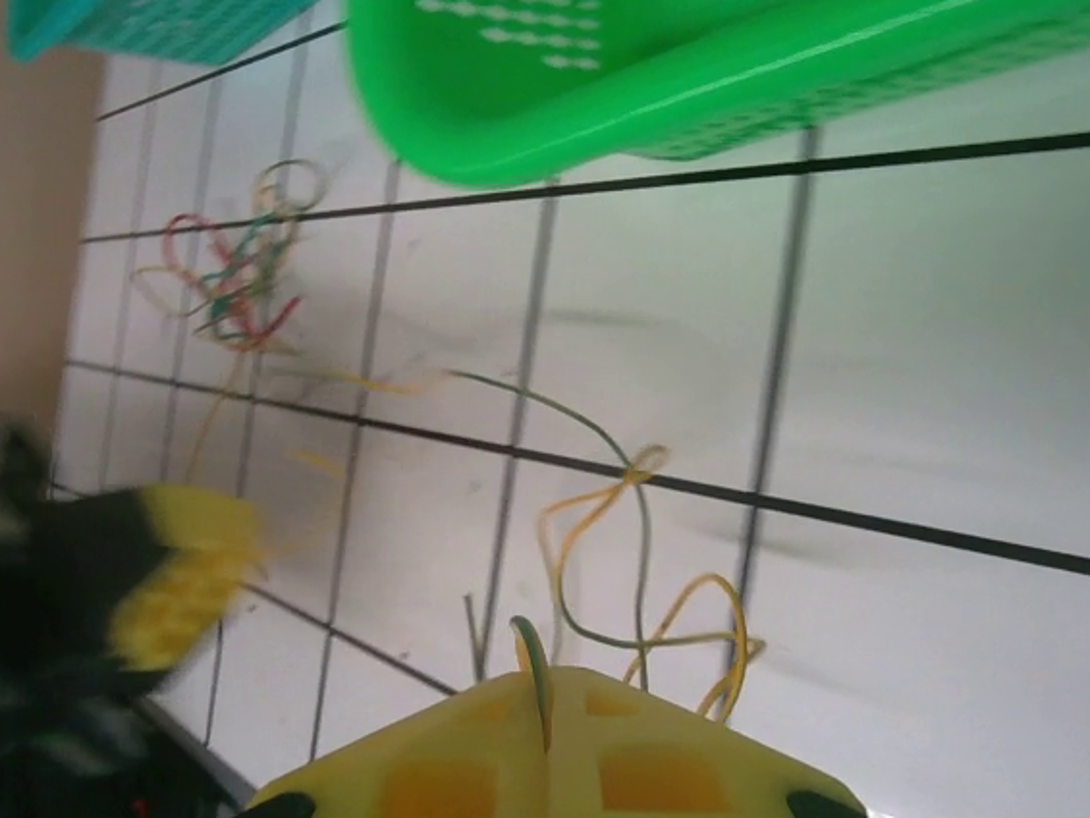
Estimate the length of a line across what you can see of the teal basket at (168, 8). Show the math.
Physical size ≈ 16.0 cm
Opposite edges: (10, 12), (298, 12)
Size in pixels = 298 - 10 = 288 px
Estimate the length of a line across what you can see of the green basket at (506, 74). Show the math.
Physical size ≈ 16.5 cm
Opposite edges: (355, 72), (992, 72)
Size in pixels = 992 - 355 = 637 px
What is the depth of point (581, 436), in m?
0.271
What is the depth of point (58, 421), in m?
0.629
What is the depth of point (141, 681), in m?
0.255
